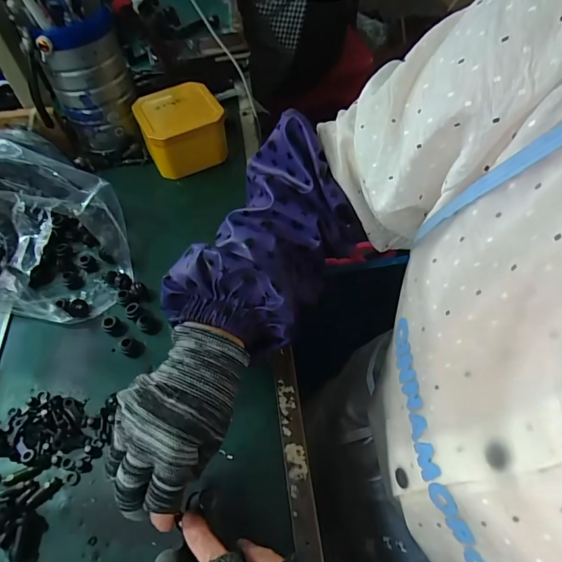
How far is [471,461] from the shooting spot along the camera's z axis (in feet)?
0.667

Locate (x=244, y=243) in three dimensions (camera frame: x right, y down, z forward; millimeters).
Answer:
(-28, -26, 296)

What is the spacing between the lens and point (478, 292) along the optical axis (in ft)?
0.685

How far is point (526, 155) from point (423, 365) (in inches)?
4.66

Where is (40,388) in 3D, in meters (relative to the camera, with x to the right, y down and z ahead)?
(-0.230, 0.103, 0.364)

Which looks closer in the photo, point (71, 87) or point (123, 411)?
point (123, 411)

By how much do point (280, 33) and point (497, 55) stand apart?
2.994ft

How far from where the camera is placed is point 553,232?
0.590 feet

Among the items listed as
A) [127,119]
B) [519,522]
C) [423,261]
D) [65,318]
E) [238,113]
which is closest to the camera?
[519,522]

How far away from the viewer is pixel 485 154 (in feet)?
0.702

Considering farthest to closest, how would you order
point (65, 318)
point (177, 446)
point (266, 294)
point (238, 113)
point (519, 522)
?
point (238, 113) > point (65, 318) > point (266, 294) > point (177, 446) > point (519, 522)

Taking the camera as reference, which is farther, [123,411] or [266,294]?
[266,294]

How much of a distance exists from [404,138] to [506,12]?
0.255ft

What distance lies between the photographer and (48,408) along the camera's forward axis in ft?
1.131

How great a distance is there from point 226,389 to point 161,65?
603 millimetres

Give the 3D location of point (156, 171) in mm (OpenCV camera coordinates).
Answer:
(-168, -144, 535)

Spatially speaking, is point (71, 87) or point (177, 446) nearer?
point (177, 446)

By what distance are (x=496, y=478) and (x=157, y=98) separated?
538 millimetres

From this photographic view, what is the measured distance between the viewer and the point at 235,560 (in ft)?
0.731

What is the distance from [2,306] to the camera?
1.343 ft

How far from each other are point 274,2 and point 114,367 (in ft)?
3.005

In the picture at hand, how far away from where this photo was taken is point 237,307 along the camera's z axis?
27.8cm

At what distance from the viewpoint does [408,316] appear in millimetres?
260
